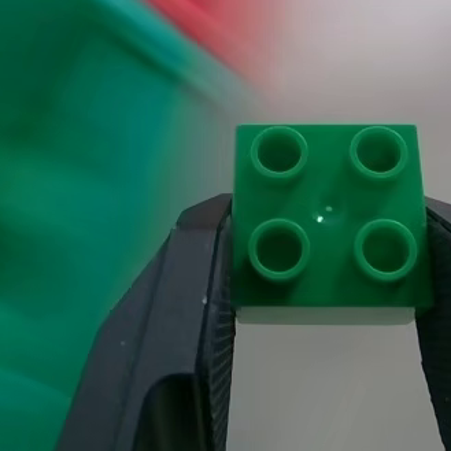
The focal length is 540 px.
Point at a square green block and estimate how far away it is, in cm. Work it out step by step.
Pixel: (326, 222)
Edge pixels: (232, 223), (427, 223)
Size in the image = 427 − 232 = 195 px
Actual size ≈ 3.0 cm
Depth = focal length × actual size / size in the image = 540 × 3.0 / 195 = 8.3 cm
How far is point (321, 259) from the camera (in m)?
0.08
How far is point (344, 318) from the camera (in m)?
0.09
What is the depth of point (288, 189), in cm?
8.7
